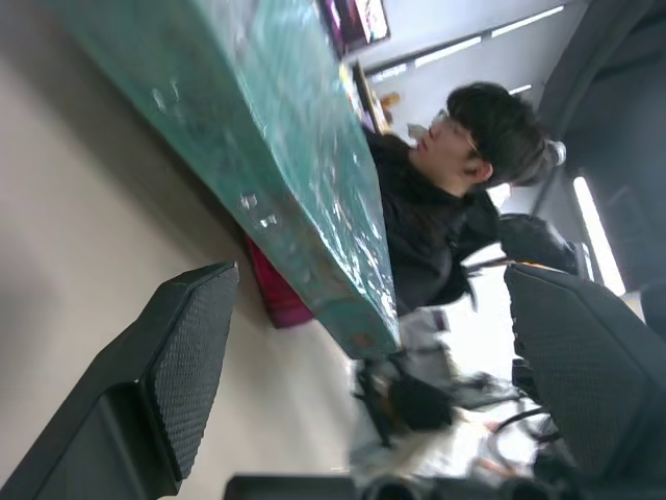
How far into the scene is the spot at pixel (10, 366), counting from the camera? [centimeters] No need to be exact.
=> 9 cm
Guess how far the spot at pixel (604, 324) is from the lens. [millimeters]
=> 67 mm
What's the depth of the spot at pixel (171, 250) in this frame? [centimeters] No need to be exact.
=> 15 cm
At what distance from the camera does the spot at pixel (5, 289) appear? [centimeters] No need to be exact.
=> 9 cm
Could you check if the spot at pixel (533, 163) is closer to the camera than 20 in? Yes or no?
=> No
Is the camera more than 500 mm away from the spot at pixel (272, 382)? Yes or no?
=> No
